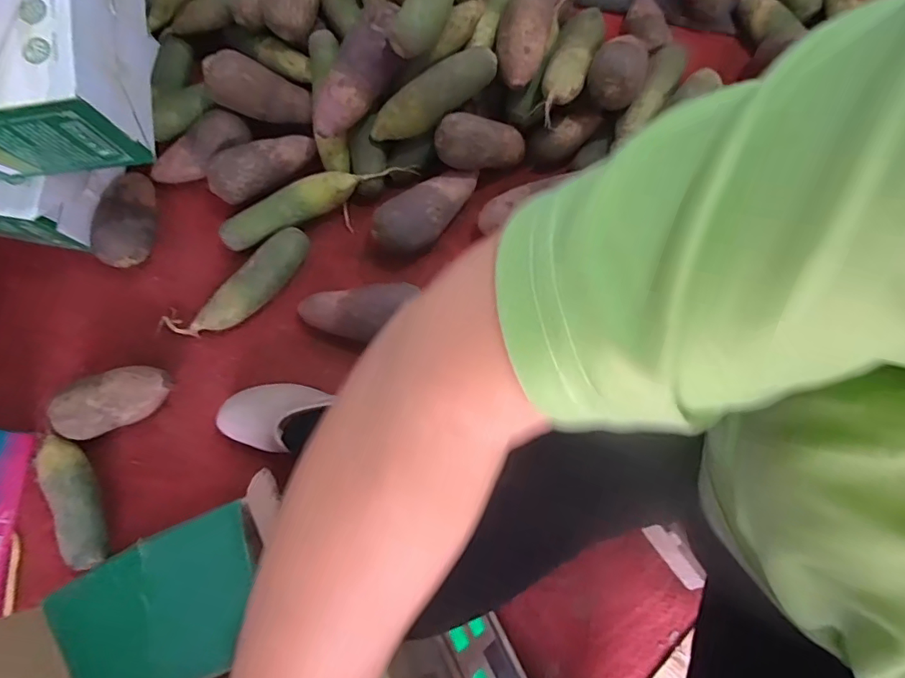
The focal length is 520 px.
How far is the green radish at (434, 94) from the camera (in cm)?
70.9
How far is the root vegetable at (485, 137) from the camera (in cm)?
74.5
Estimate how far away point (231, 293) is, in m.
0.712
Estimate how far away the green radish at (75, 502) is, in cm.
65.7
